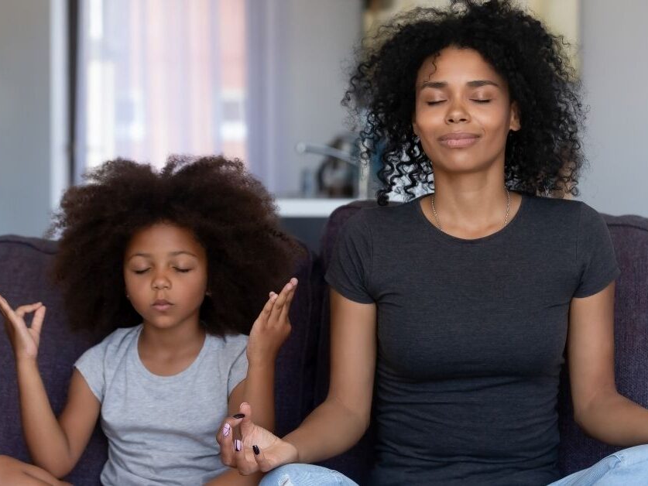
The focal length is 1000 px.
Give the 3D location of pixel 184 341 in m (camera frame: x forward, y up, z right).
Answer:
(1.86, -0.18, -0.26)

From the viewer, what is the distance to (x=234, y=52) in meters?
6.11

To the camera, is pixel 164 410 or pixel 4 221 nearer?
pixel 164 410

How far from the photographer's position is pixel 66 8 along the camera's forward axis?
17.5 feet

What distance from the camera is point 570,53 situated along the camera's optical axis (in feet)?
13.0

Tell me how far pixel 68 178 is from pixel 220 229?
145 inches

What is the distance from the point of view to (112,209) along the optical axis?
1.85m

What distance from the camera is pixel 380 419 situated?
1725 mm

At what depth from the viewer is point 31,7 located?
506 centimetres

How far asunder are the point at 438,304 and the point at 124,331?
0.64m

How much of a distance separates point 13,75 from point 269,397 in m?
3.88

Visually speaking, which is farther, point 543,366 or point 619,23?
point 619,23

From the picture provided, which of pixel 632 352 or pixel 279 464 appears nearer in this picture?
pixel 279 464

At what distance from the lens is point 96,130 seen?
568cm

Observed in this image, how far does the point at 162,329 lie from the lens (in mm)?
1849

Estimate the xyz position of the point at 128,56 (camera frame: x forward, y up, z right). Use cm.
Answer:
(579, 107, -113)

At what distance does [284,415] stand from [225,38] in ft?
14.7

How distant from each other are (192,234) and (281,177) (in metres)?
4.37

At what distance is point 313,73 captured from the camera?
6362 millimetres

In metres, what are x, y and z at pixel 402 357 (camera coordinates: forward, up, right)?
(1.66, -0.19, 0.13)

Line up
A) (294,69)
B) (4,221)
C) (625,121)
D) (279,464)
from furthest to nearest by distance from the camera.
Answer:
(294,69) → (4,221) → (625,121) → (279,464)

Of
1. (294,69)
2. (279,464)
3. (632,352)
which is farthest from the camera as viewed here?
(294,69)

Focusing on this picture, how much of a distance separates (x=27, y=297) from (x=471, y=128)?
94 centimetres
